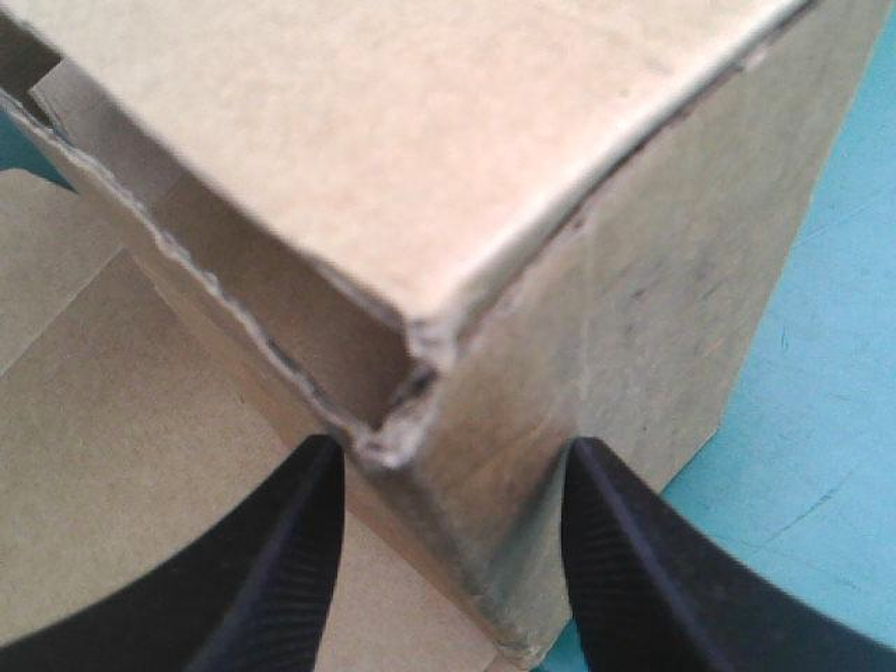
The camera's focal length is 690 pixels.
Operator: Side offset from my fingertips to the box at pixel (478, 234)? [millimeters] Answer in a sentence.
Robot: The horizontal offset in the image from the tool tip to the box at pixel (478, 234) is 2 millimetres right.
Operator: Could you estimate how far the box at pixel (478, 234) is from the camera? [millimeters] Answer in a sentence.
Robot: The distance from the camera to the box at pixel (478, 234) is 71 millimetres.
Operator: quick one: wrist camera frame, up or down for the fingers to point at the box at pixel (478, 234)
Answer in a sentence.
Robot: In this camera frame, the fingers aim at the box at pixel (478, 234) once they move up.
